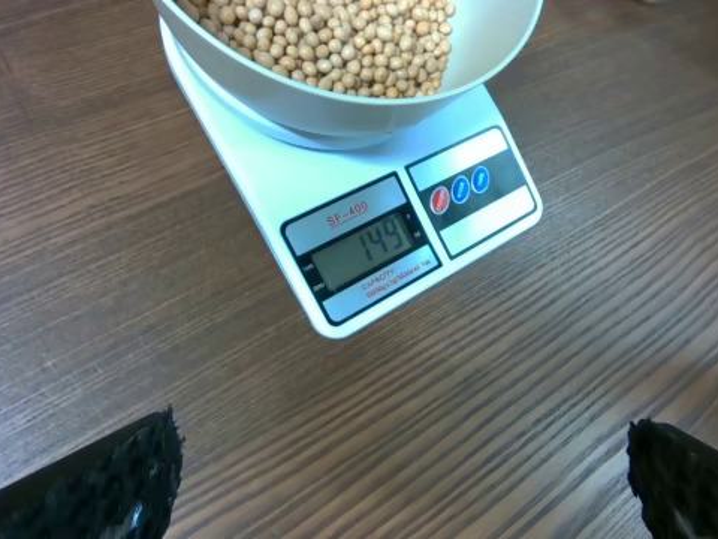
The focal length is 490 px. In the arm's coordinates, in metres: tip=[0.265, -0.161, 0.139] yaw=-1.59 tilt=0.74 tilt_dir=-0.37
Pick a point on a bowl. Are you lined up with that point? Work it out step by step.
Bowl: pixel (494, 23)
Where the gripper would land if lowered straight down: (321, 407)
Error right in the image: about 0.062 m
Error up in the image: about 0.174 m
Image right, in the arm's axes = (cos(yaw), sin(yaw)) = (cos(-1.59), sin(-1.59)) = (-0.019, -1.000)
Image up, in the arm's axes = (-sin(yaw), cos(yaw)) = (1.000, -0.019)
Move = error right * image right + error up * image up = 0.062 * (-0.019, -1.000) + 0.174 * (1.000, -0.019) = (0.173, -0.065) m
Target = tip + move = (0.265, -0.161) + (0.173, -0.065) = (0.438, -0.226) m
Length of the move = sqrt(0.173^2 + (-0.065)^2) = 0.185 m
Lined up (within 0.02 m)? 0.185 >= 0.02, so no
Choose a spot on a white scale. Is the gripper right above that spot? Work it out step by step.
White scale: pixel (380, 214)
Where the gripper would land if lowered straight down: (321, 407)
Error right in the image: about 0.023 m
Error up in the image: about 0.095 m
Image right, in the arm's axes = (cos(yaw), sin(yaw)) = (cos(-1.59), sin(-1.59)) = (-0.019, -1.000)
Image up, in the arm's axes = (-sin(yaw), cos(yaw)) = (1.000, -0.019)
Move = error right * image right + error up * image up = 0.023 * (-0.019, -1.000) + 0.095 * (1.000, -0.019) = (0.095, -0.025) m
Target = tip + move = (0.265, -0.161) + (0.095, -0.025) = (0.360, -0.186) m
Length of the move = sqrt(0.095^2 + (-0.025)^2) = 0.098 m
Lined up (within 0.02 m)? 0.098 >= 0.02, so no
